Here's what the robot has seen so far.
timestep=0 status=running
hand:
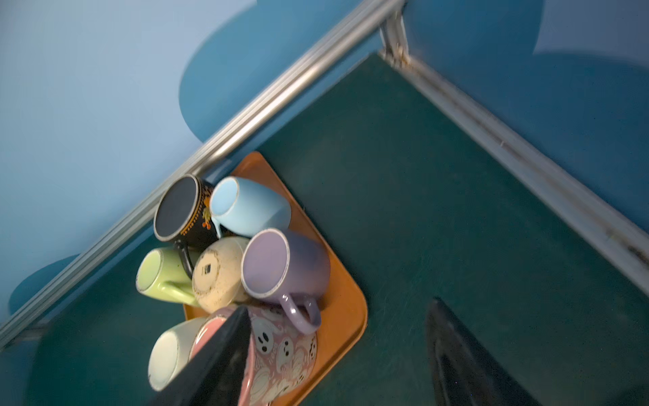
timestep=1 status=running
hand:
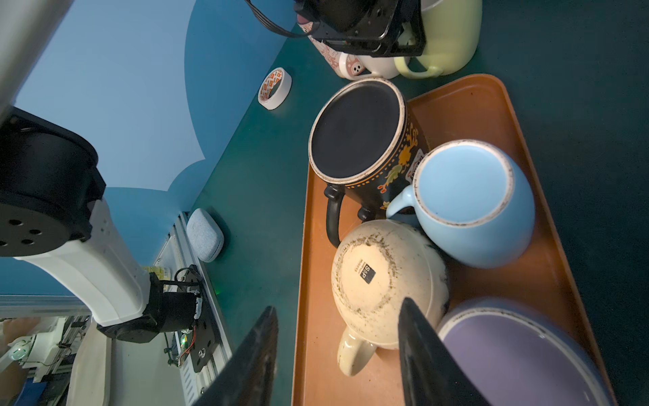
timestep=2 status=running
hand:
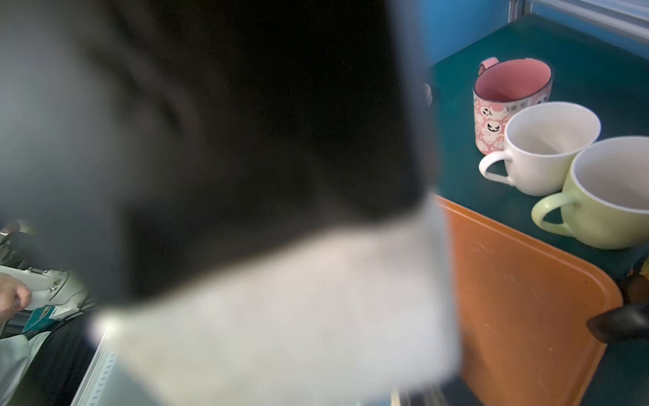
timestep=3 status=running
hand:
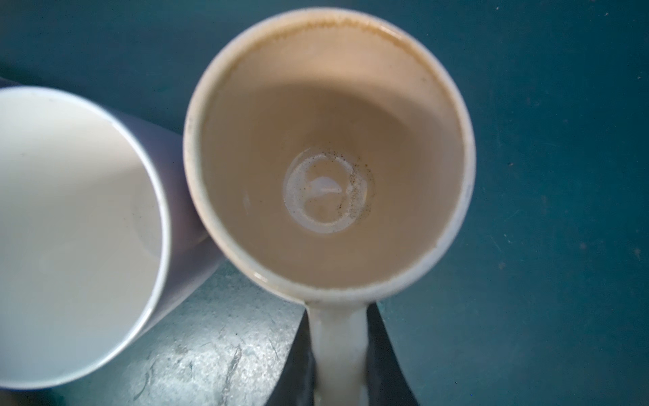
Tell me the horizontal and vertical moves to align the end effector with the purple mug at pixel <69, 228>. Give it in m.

0.117 m to the left and 0.023 m up

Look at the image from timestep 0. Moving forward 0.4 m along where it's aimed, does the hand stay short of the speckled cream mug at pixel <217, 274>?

nope

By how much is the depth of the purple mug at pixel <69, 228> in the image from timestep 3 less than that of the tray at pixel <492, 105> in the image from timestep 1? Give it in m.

0.144 m

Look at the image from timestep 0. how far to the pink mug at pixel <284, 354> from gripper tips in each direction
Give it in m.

0.041 m to the left, 0.161 m down and 0.073 m forward

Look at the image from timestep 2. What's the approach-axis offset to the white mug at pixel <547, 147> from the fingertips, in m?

about 0.223 m

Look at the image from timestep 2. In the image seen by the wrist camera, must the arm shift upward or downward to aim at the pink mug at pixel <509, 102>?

up

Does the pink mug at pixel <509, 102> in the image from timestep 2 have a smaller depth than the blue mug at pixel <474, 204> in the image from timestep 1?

nope

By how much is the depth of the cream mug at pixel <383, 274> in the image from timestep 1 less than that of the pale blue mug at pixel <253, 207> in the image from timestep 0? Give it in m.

0.147 m

